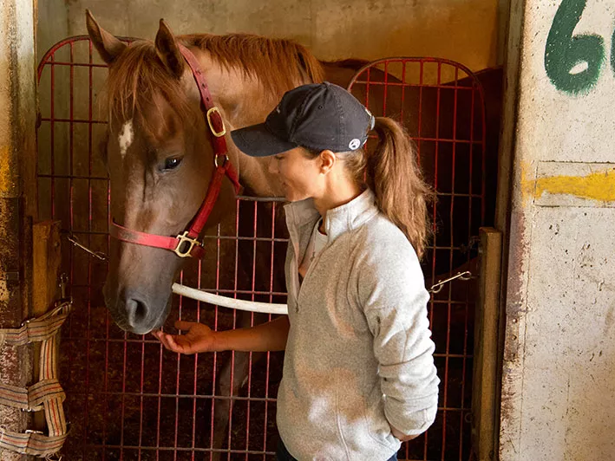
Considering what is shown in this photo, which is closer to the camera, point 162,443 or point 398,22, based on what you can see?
point 162,443

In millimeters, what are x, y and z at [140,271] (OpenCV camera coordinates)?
(-576, 143, 2070)

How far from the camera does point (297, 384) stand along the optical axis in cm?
146

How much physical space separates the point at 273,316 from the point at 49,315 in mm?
1269

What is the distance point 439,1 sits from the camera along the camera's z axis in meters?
4.85

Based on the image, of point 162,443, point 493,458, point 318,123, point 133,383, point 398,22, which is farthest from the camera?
point 398,22

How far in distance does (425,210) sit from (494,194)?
5.72 ft

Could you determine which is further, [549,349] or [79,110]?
[79,110]

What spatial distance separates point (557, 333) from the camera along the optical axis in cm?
236

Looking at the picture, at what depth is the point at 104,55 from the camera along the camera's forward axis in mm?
2256

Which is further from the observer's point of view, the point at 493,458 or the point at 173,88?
the point at 493,458

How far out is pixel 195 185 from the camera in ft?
7.11

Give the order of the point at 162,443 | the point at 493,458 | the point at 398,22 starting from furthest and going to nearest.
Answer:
the point at 398,22, the point at 162,443, the point at 493,458

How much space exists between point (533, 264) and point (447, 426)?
1.53 meters

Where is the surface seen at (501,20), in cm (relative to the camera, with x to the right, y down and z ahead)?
(155, -168, 483)

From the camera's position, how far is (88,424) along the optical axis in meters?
3.50

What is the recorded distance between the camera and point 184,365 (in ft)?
13.7

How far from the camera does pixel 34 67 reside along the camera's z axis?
2.49 metres

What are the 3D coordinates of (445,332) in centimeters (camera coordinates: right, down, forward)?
(89, 66, 389)

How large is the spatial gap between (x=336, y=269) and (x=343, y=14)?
4009mm

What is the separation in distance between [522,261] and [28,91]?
6.84ft

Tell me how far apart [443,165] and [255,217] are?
123cm

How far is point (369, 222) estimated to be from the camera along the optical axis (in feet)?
4.65
